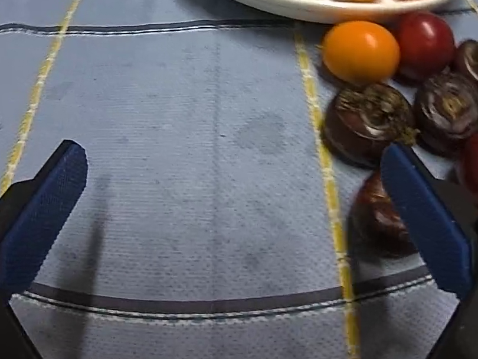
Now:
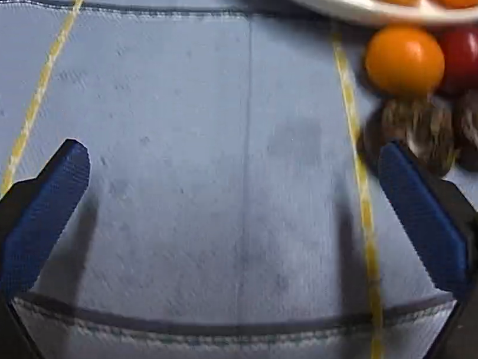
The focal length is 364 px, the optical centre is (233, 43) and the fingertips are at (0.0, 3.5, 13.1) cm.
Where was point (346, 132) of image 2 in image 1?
[309, 121]
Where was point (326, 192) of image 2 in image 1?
[291, 177]
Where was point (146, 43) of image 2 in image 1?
[125, 57]
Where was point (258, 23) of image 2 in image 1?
[226, 32]
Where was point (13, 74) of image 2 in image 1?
[8, 93]
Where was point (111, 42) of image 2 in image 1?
[93, 59]
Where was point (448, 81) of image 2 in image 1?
[405, 66]
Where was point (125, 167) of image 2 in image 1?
[108, 165]
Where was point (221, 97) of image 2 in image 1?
[191, 99]
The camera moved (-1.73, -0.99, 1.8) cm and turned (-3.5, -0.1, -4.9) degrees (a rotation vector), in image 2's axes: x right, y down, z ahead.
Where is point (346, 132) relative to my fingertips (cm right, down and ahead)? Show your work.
Match in image 1: (309, 121)
Lens distortion: too large to triangulate
Depth ≈ 16.0 cm
Right of the camera ≈ 5.3 cm
Down from the camera ≈ 4.1 cm
From the fingertips = (right, down, depth) − fingertips = (5.3, 4.1, 16.0) − (0.0, 3.5, 13.1) = (5.3, 0.6, 2.9) cm
Between the fingers? no
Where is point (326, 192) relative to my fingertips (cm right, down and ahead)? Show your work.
Match in image 1: (291, 177)
Lens distortion: too large to triangulate
Depth ≈ 14.0 cm
Right of the camera ≈ 3.9 cm
Down from the camera ≈ 6.2 cm
From the fingertips = (right, down, depth) − fingertips = (3.9, 6.2, 14.0) − (0.0, 3.5, 13.1) = (3.9, 2.7, 0.9) cm
Between the fingers? no
